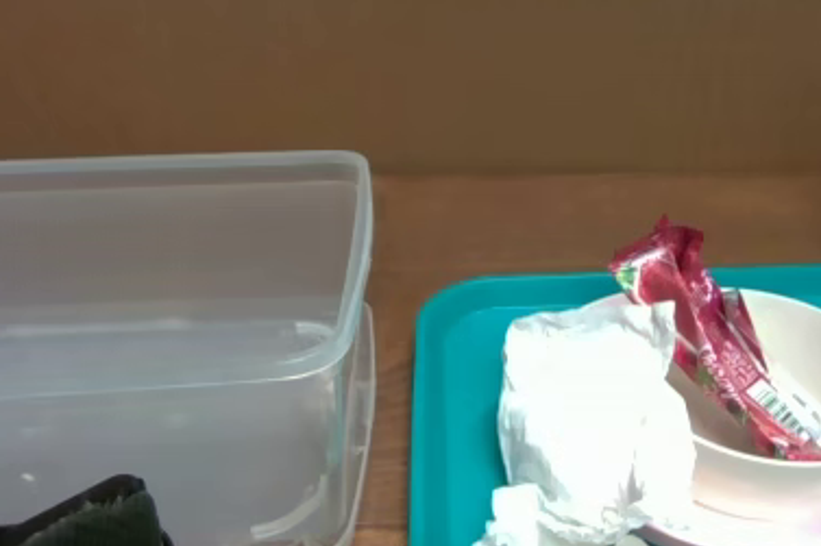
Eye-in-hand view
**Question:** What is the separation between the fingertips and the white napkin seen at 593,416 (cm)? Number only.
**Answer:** 18.5

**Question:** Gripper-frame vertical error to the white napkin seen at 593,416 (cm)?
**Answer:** down: 10.1

